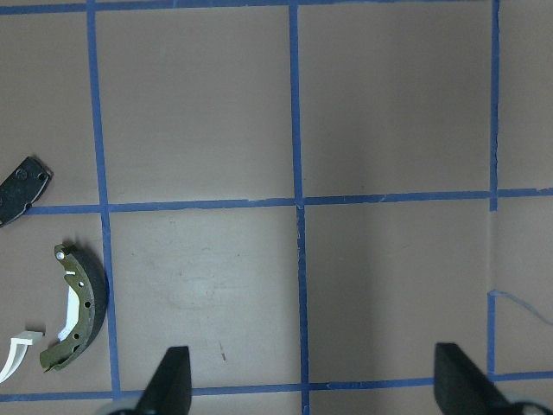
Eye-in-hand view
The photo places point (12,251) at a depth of 49.1 centimeters.
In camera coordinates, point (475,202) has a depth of 49.8 centimeters.
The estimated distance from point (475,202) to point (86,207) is 47.9 centimeters.
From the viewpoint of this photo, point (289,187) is 49.2 centimeters away.
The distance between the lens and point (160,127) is 48.2 centimeters.
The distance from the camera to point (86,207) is 48.9 centimeters.
